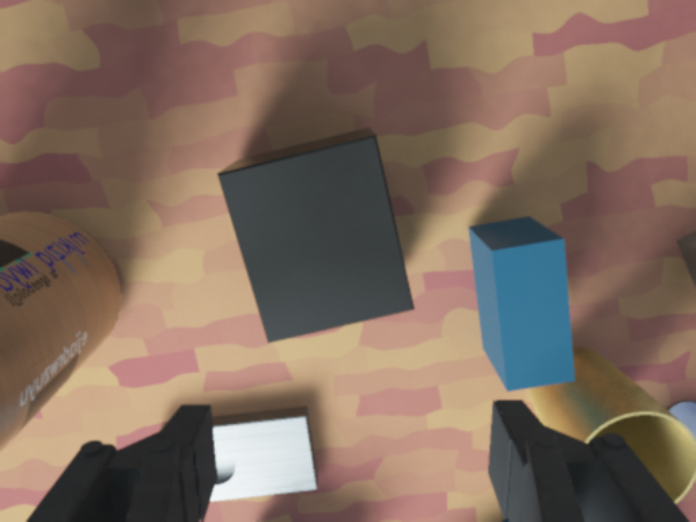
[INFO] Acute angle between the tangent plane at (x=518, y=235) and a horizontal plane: 90 deg
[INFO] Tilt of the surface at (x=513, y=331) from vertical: 90 deg
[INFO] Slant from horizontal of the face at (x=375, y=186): 0 deg
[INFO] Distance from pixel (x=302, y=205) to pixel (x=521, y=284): 8 cm
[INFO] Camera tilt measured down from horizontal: 74 deg
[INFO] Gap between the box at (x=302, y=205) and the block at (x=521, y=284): 3 cm
